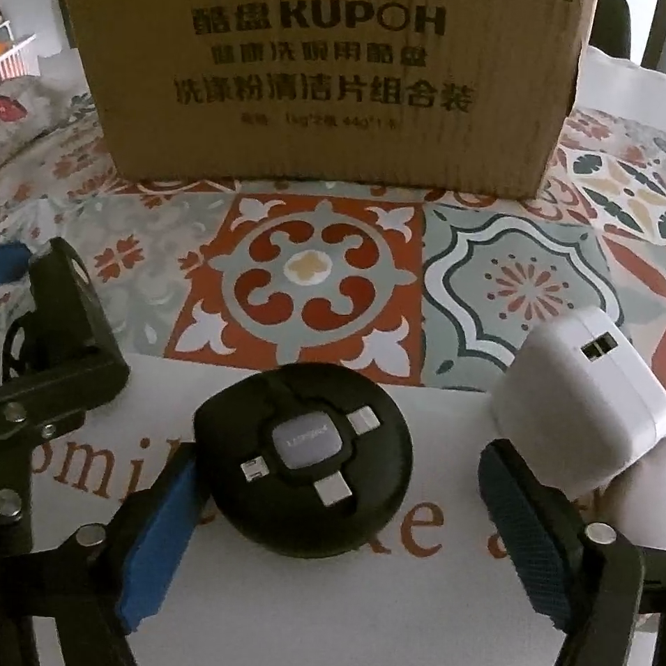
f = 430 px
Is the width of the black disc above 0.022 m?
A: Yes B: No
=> A
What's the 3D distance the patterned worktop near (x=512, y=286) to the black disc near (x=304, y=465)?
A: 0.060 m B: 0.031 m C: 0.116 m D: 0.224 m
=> C
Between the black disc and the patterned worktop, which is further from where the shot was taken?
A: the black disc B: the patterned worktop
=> B
